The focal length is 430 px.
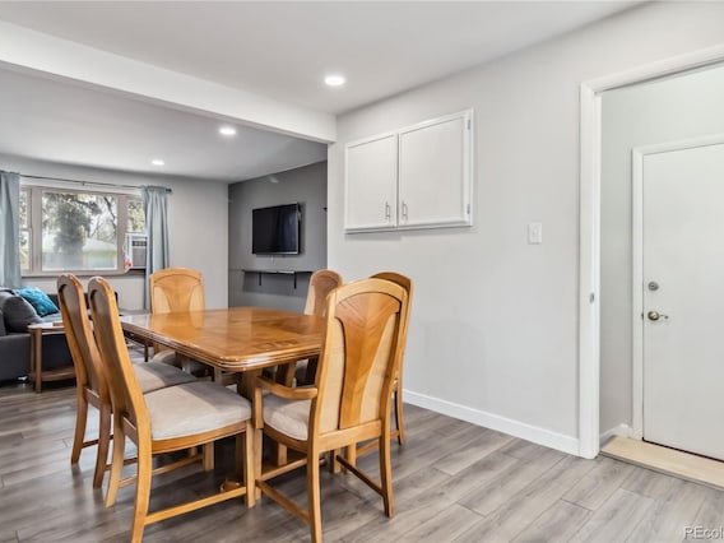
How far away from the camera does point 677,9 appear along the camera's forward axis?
2155 millimetres

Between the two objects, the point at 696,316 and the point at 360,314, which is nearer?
the point at 360,314

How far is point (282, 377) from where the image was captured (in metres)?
2.25

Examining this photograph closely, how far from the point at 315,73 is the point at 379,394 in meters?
2.33

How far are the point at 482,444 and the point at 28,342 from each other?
3.88m

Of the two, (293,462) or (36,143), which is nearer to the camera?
(293,462)

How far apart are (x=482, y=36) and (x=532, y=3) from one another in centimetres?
37

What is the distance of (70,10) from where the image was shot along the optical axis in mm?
2287

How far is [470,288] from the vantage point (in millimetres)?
3031

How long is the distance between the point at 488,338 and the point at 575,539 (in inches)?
52.8

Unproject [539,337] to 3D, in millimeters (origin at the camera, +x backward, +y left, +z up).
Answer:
(-2684, -1097, -406)

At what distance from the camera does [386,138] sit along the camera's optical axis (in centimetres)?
350

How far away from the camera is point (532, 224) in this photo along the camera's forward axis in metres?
2.71

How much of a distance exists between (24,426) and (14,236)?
12.3ft

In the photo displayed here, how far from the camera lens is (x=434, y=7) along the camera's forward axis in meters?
2.27

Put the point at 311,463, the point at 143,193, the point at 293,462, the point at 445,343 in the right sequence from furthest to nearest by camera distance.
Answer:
1. the point at 143,193
2. the point at 445,343
3. the point at 293,462
4. the point at 311,463

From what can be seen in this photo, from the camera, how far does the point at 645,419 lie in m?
2.80

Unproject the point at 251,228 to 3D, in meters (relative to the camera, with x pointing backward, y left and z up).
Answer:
(-7.08, 1.81, 0.70)

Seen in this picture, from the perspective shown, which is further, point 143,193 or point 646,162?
point 143,193

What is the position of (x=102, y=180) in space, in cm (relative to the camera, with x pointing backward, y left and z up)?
(-634, 382, 134)

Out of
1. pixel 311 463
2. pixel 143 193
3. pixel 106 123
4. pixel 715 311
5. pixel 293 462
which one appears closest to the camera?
pixel 311 463

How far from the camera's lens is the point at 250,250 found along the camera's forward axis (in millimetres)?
7147

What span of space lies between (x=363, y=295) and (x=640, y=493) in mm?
1726
